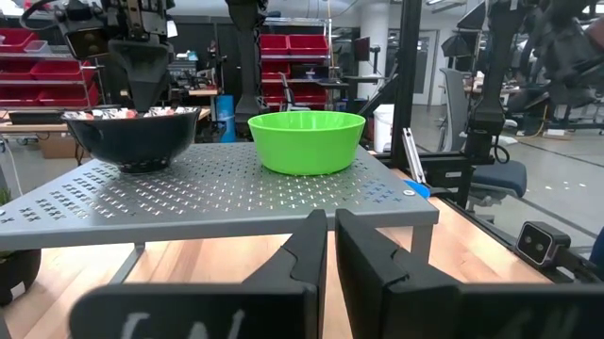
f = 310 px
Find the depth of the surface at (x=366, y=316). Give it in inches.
2.9 in
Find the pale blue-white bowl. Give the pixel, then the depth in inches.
I don't see a pale blue-white bowl.
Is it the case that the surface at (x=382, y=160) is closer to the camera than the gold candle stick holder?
This photo doesn't show any gold candle stick holder.
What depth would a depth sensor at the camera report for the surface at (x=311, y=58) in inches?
146.3 in
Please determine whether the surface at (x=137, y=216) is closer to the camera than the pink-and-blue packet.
The camera can't see the pink-and-blue packet from here.
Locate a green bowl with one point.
(x=307, y=141)
